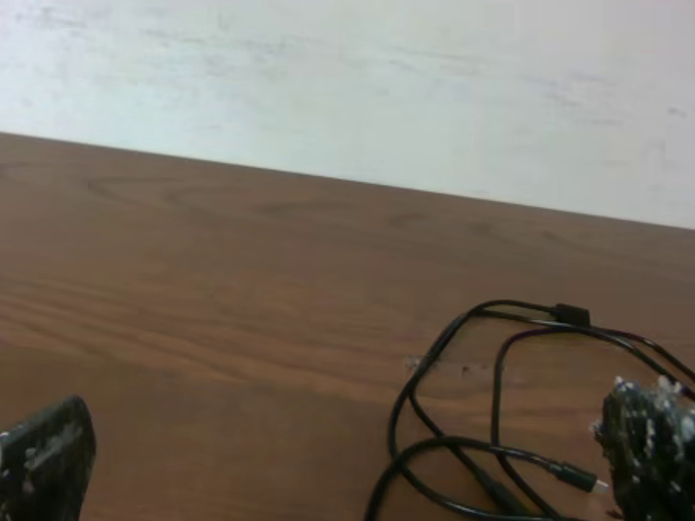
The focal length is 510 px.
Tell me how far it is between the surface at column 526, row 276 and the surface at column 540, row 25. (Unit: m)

0.260

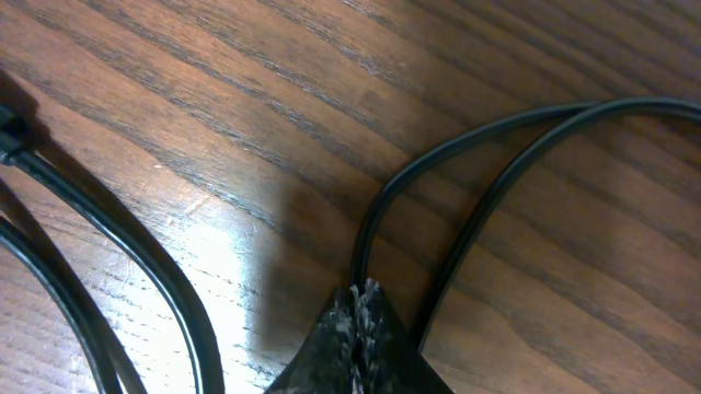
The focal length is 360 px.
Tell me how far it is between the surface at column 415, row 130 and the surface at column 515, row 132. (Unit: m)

0.028

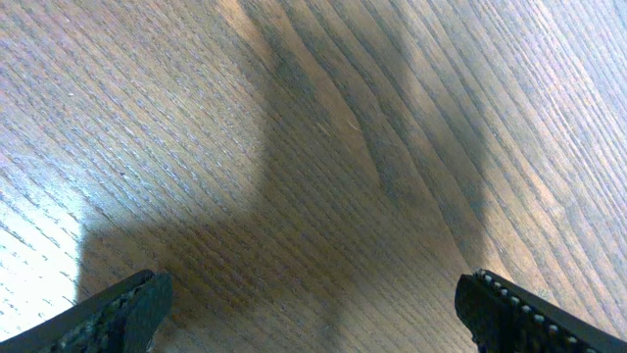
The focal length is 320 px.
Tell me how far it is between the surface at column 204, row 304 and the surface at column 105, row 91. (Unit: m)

0.074

